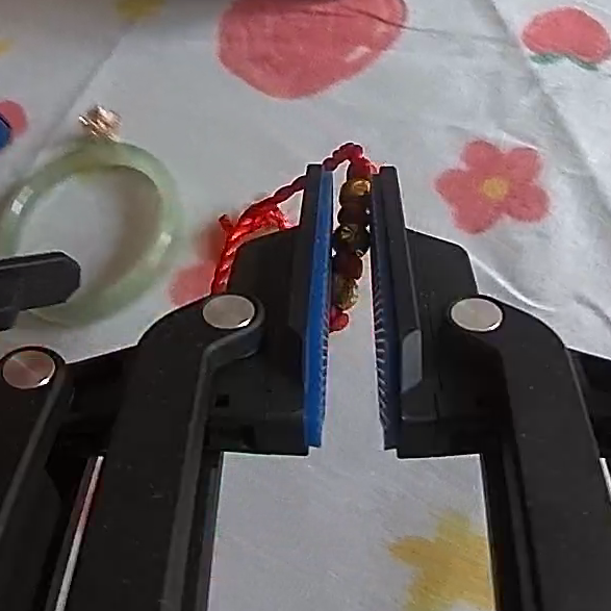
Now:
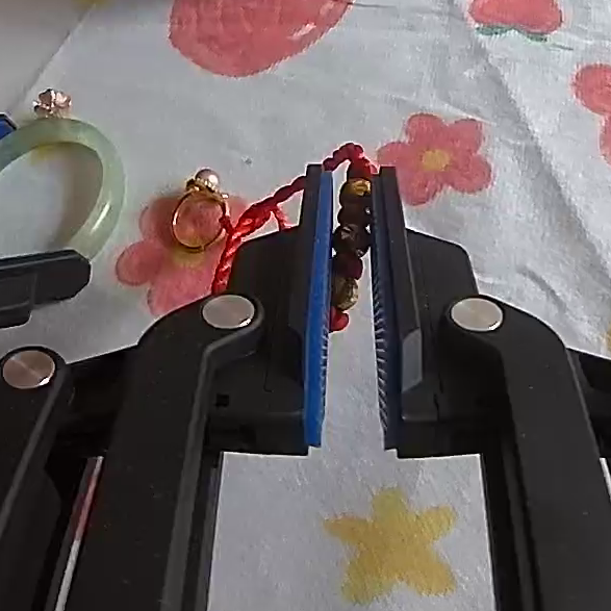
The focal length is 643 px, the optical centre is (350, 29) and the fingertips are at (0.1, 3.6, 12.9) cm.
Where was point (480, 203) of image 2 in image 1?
[539, 232]
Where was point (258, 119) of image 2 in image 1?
[315, 143]
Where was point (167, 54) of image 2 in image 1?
[217, 73]
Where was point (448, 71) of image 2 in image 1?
[503, 99]
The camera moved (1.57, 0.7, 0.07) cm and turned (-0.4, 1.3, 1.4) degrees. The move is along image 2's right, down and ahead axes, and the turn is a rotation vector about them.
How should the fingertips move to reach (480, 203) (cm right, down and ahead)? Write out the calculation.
Match in image 1: (539, 232)
Lens distortion: too large to triangulate
Depth by eye ≈ 17.9 cm
Right of the camera ≈ 3.8 cm
Down from the camera ≈ 5.1 cm
Offset = (right, down, depth) − fingertips = (3.8, 5.1, 17.9) − (0.1, 3.6, 12.9) = (3.7, 1.5, 5.0) cm
Between the fingers? no
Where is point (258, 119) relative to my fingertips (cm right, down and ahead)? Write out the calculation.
Match in image 1: (315, 143)
Lens distortion: small
Corrected for the turn = (315, 143) rotated by (0.4, -1.3, -1.4) degrees = (303, 140)
Shift in x = 303 − 258 = 45 px
Pixels from centre = 303 − 350 = -47 px
Depth = (focal length × move right − pixels from centre × move ahead) / shift = (643 × 1.57 − (-47) × 0.07) / 45 = (1009.51 − (-3.29)) / 45 = 1012.8 / 45 = 22.5 cm
Right of the camera = (x − centre x) × depth / focal length = (258 − 350) × 22.5 / 643 = -3.2 cm
Down from the camera = (y − centre y) × depth / focal length = (119 − 29) × 22.5 / 643 = 3.1 cm
Offset = (right, down, depth) − fingertips = (-3.2, 3.1, 22.5) − (0.1, 3.6, 12.9) = (-3.3, -0.5, 9.6) cm
Between the fingers? no
